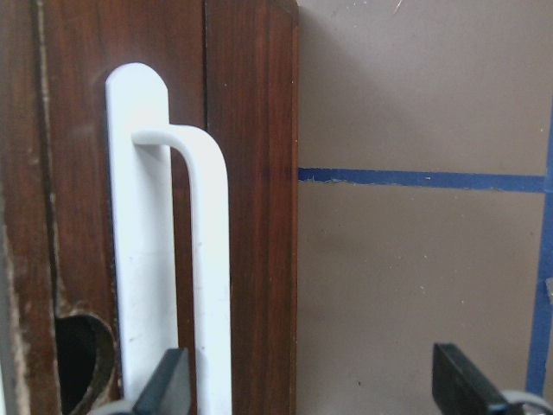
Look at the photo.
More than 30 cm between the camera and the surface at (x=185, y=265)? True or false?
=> false
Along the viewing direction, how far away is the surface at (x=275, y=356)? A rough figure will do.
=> Depth: 27 cm.
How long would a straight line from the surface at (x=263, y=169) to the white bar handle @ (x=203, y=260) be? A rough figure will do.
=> About 12 cm apart.
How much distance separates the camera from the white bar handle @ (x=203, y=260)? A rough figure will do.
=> The depth is 13 cm.
